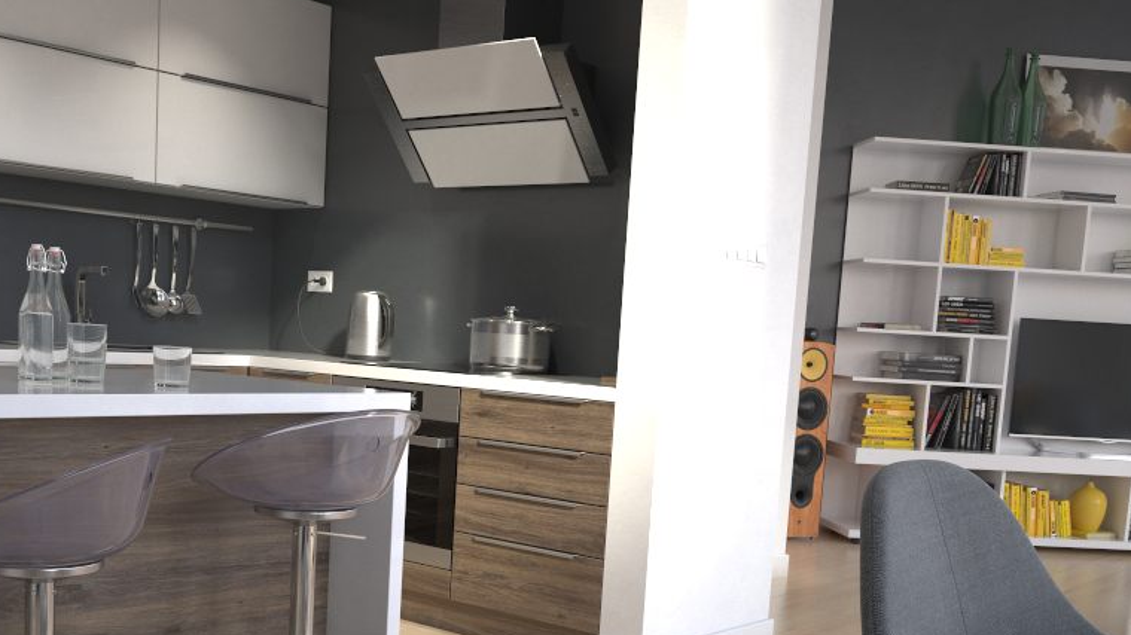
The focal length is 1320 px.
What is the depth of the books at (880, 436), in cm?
697.9
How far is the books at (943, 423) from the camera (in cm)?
697.5
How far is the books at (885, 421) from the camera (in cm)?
696.6
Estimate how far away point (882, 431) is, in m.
6.957
